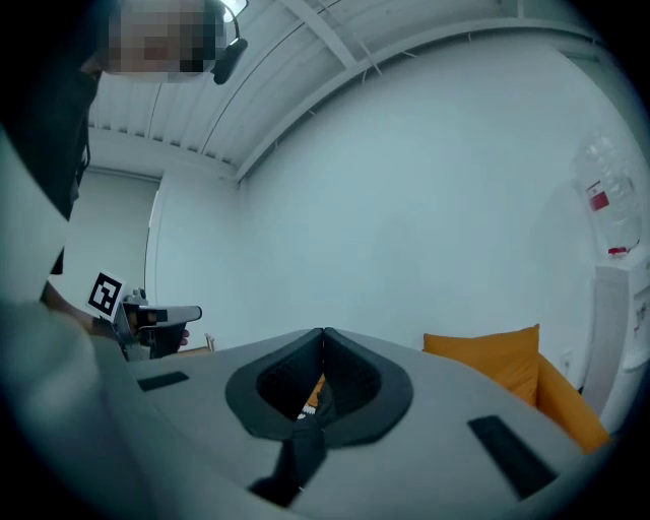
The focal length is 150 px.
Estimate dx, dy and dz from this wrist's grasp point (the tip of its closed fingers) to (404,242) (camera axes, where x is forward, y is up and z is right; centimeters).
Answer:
(61.8, 12.8, 39.9)

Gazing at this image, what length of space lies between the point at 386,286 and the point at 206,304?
5.073ft

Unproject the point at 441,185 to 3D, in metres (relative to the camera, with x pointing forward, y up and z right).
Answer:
(0.614, 0.354, 0.564)

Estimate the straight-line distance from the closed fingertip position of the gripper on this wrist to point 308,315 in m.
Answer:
1.031

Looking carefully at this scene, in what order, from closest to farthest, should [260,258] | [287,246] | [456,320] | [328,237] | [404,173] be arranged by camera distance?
1. [456,320]
2. [404,173]
3. [328,237]
4. [287,246]
5. [260,258]

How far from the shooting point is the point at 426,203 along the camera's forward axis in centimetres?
66.3

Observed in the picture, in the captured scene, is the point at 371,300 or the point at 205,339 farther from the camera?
the point at 205,339

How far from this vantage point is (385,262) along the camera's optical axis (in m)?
0.781

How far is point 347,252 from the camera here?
2.992ft

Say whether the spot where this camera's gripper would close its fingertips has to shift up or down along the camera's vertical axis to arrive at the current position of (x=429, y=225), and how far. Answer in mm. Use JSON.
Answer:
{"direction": "up", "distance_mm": 203}

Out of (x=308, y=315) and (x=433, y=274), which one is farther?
(x=308, y=315)

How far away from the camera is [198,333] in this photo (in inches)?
41.99

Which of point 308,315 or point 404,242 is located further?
point 308,315

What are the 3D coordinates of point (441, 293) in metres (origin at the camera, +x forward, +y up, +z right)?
(0.602, -0.166, 0.526)

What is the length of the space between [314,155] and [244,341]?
1.909m

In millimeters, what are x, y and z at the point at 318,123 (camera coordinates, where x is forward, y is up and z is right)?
(1115, 1195, -76)

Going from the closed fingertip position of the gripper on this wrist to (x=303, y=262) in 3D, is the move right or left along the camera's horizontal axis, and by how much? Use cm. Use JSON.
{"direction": "left", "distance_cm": 16.6}

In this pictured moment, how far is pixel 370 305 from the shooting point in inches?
31.97

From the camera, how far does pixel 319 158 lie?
107.8 cm

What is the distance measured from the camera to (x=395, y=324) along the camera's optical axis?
0.719m

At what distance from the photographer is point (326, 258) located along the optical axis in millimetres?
997

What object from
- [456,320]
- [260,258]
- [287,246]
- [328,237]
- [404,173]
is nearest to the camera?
[456,320]

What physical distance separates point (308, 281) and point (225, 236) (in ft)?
3.820

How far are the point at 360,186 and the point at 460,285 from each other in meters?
0.762

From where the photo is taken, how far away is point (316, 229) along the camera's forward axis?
1.057 m

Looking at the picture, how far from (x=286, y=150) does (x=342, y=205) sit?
965mm

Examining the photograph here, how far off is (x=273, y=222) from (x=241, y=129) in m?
1.154
